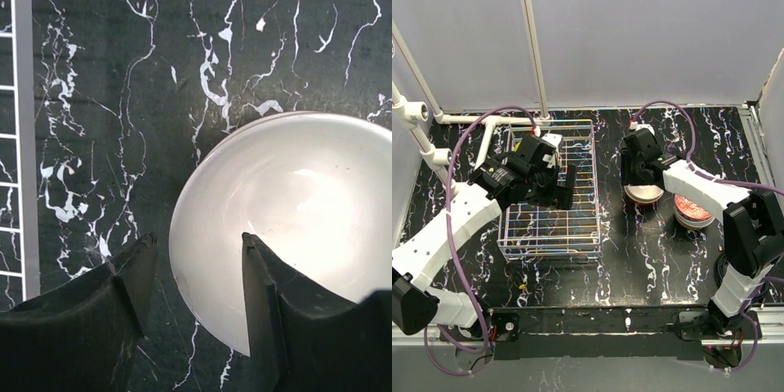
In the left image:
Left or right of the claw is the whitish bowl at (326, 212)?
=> right
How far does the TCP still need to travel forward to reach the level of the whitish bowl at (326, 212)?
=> ~3.6 centimeters
